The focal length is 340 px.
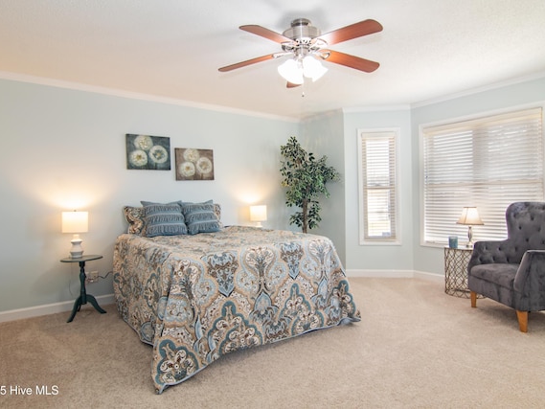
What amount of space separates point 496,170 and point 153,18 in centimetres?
398

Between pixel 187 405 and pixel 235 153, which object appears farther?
pixel 235 153

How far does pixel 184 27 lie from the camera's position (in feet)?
8.42

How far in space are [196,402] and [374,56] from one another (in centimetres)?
312

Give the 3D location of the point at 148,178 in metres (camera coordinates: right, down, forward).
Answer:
(-1.53, -0.32, 4.25)

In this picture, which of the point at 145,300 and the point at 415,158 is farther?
the point at 415,158

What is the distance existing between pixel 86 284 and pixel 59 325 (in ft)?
2.04

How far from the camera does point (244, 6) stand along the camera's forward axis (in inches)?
90.2

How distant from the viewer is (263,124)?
5.29 meters

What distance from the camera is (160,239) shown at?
3.37m

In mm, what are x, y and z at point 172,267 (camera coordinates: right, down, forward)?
(-678, 431, 2333)

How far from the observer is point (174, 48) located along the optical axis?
2.93 meters

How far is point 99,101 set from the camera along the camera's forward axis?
155 inches

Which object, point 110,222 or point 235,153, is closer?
point 110,222

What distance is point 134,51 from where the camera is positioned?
2982mm

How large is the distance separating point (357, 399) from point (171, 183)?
3.34 metres

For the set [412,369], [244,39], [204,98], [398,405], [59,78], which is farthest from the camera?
[204,98]

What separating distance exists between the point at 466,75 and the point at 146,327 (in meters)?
4.03

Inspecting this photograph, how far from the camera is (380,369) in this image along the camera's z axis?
2.31 metres

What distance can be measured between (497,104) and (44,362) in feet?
16.8

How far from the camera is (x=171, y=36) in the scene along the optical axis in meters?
2.71

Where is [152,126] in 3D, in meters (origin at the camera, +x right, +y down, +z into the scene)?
(-1.50, -0.97, 4.29)

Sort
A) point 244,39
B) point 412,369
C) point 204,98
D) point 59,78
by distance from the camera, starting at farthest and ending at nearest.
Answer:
point 204,98
point 59,78
point 244,39
point 412,369
